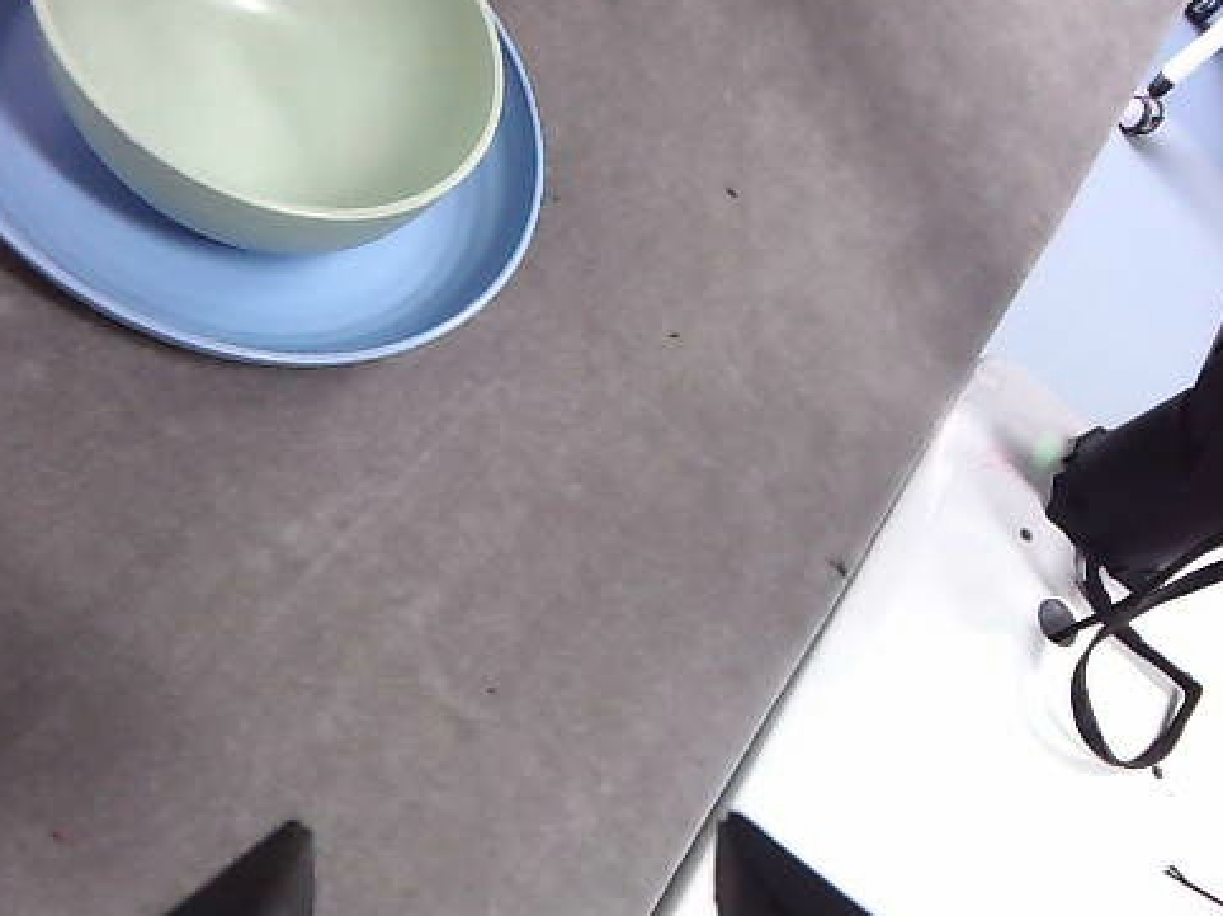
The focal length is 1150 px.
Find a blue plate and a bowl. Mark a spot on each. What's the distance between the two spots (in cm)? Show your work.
Blue plate: at (389, 295), depth ≈ 38.1 cm
Bowl: at (287, 105), depth ≈ 39.1 cm
Difference across the image ≈ 7.5 cm
Depth difference = 39.1 − 38.1 = 1.0 cm
Distance = √(difference across the image² + depth difference²) = √(7.5² + 1.0²) = 7.6 cm
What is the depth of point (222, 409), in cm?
34.7
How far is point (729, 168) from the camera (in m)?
0.478
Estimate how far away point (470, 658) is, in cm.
35.5
